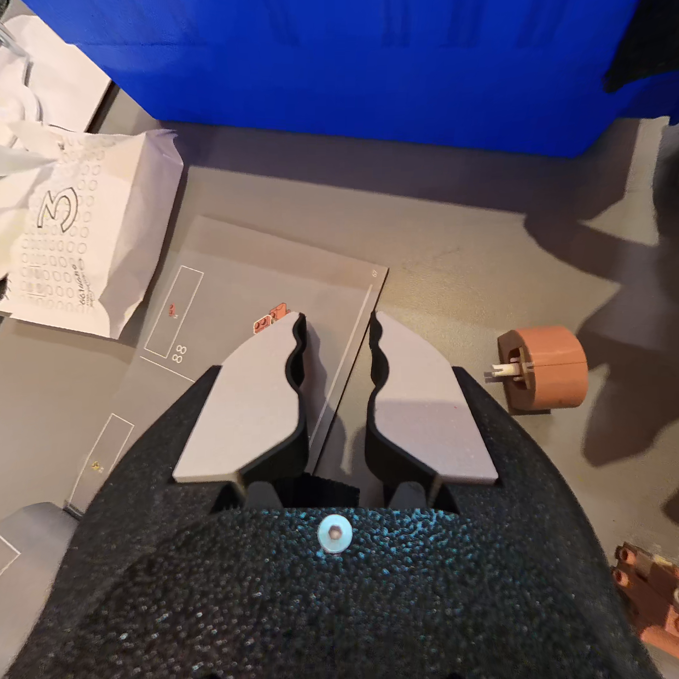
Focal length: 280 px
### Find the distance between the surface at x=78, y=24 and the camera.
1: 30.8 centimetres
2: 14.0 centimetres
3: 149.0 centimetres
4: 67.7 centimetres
2

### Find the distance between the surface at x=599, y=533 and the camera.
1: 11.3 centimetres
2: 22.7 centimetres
1

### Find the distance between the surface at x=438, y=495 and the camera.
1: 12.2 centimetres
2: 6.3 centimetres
2

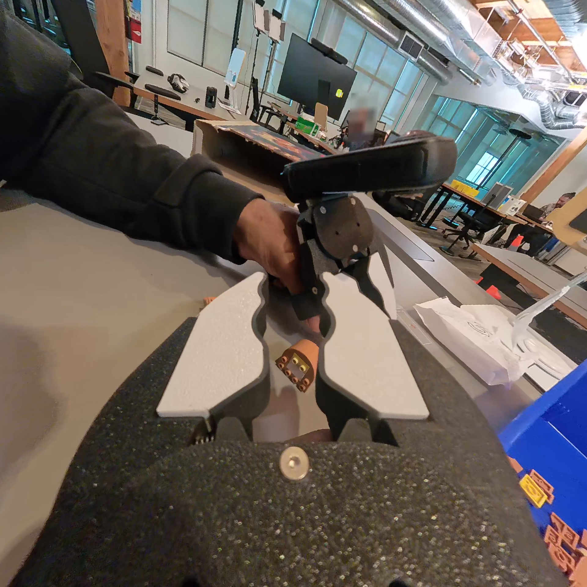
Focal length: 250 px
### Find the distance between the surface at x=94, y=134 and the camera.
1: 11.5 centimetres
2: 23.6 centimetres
2

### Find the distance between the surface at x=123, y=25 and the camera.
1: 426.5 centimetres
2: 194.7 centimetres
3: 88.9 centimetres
2

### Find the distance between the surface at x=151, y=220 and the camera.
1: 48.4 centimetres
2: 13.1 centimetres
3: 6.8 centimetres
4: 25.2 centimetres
4

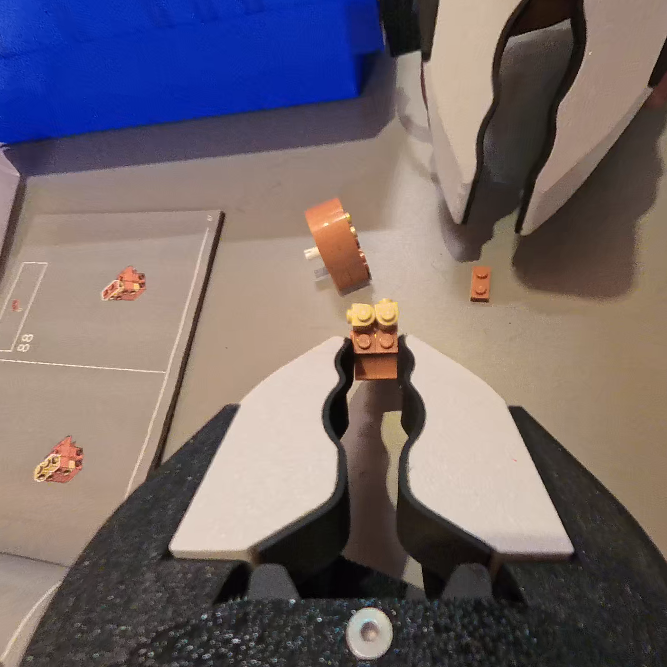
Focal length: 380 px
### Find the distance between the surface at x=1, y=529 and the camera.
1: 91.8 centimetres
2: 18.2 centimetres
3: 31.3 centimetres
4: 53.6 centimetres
2

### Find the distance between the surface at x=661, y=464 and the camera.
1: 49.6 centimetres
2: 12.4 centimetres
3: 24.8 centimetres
2

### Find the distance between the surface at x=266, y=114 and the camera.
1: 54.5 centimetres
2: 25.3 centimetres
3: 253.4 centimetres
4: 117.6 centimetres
2

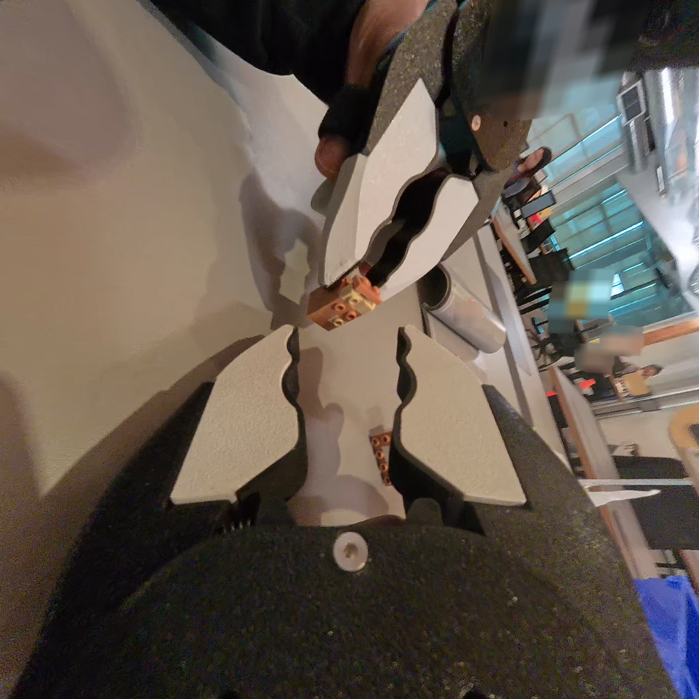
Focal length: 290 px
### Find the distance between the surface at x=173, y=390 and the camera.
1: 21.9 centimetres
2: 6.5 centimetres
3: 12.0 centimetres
3

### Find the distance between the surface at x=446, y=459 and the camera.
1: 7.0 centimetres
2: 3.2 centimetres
1

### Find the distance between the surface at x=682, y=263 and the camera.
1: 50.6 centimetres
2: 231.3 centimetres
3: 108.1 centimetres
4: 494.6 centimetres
4

